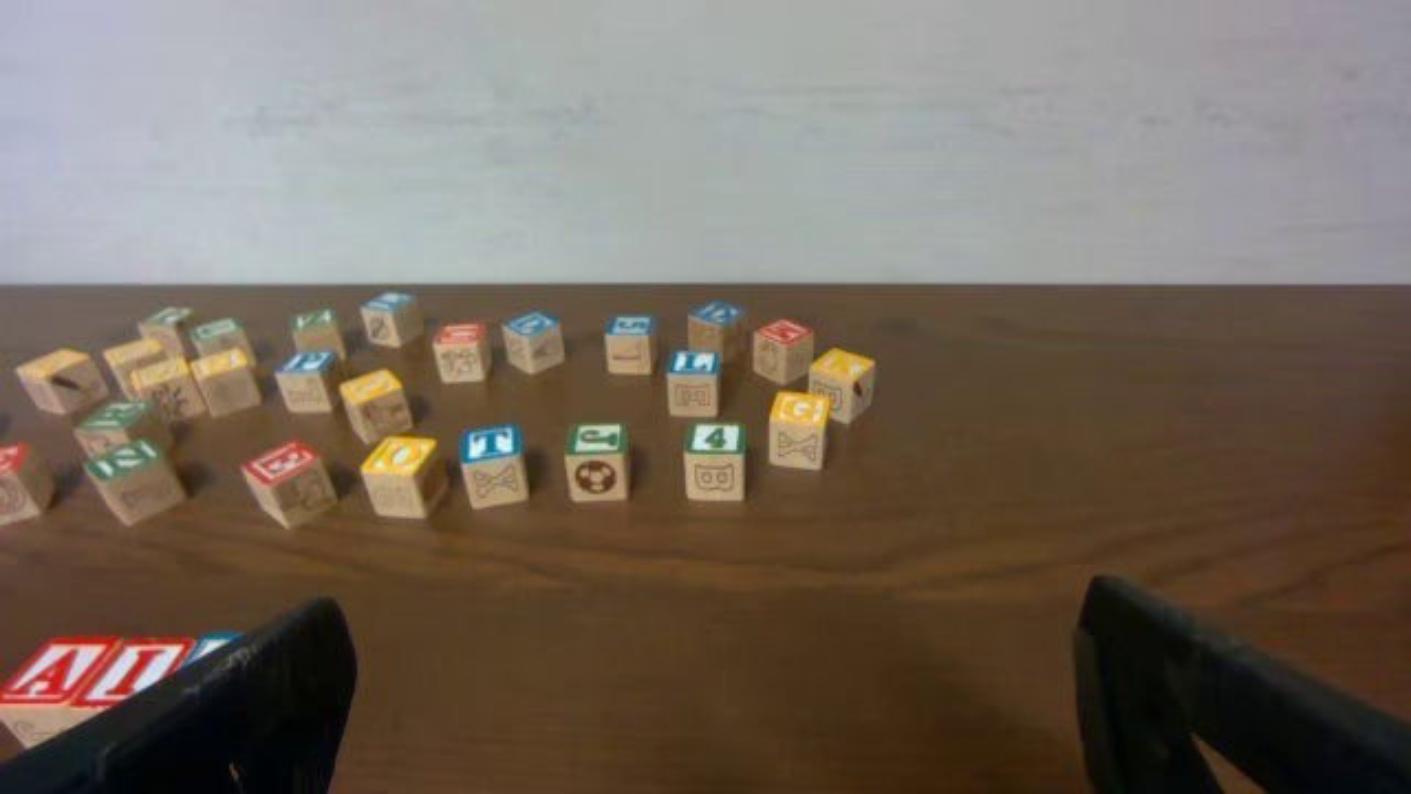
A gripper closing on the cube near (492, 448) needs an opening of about 3.1 centimeters.
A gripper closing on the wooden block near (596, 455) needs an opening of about 3.2 centimeters.
